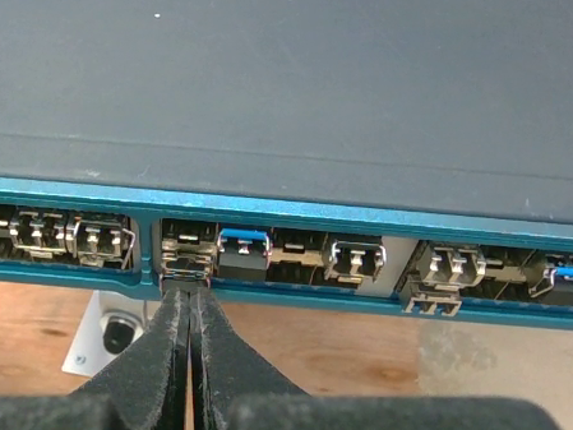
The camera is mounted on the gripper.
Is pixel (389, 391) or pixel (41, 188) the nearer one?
Pixel (41, 188)
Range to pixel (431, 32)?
About 20.5 cm
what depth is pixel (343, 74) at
About 17.8 cm
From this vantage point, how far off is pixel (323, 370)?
About 42.4 cm
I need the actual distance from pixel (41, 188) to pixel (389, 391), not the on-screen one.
About 34.6 cm
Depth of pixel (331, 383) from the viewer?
About 41.8 cm
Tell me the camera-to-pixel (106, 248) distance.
About 13.8 cm
